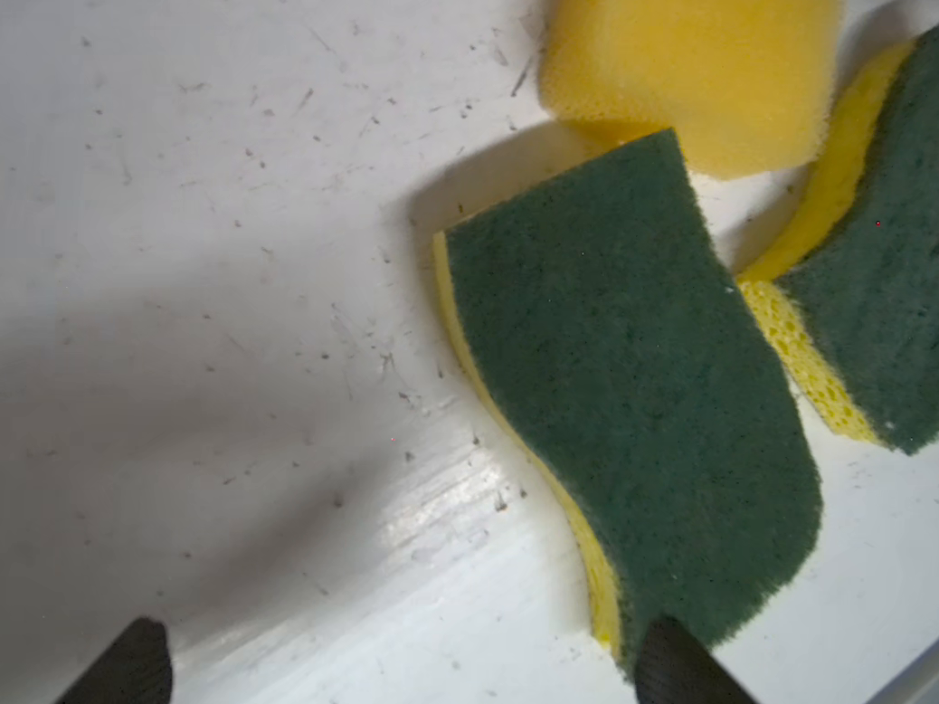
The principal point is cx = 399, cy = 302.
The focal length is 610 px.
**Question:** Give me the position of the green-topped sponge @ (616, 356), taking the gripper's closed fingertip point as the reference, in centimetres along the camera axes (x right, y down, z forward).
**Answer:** (5.0, -3.8, 4.5)

